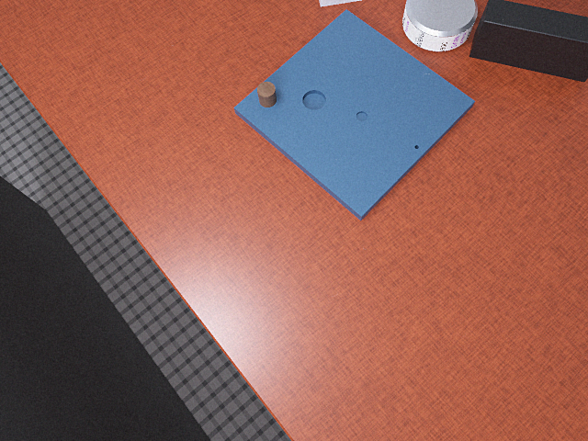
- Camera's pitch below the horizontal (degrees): 69 degrees
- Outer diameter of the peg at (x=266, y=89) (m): 0.021 metres
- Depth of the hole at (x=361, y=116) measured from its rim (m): 0.003 metres
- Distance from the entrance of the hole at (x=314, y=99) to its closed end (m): 0.007 metres
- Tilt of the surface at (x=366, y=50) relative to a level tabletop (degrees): 0 degrees
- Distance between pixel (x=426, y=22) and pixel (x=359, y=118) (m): 0.142 metres
